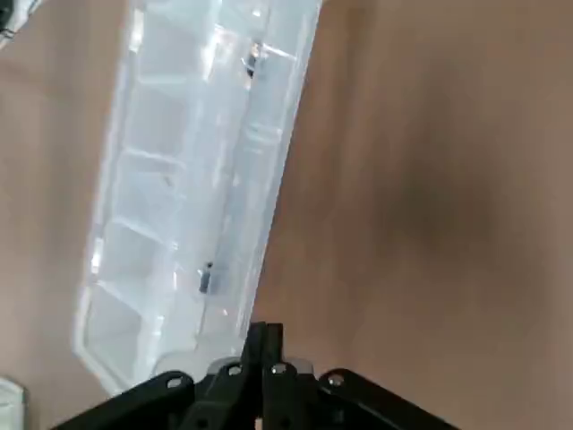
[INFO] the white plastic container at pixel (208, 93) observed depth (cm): 26.5
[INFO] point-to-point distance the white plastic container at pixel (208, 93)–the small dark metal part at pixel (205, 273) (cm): 13.6
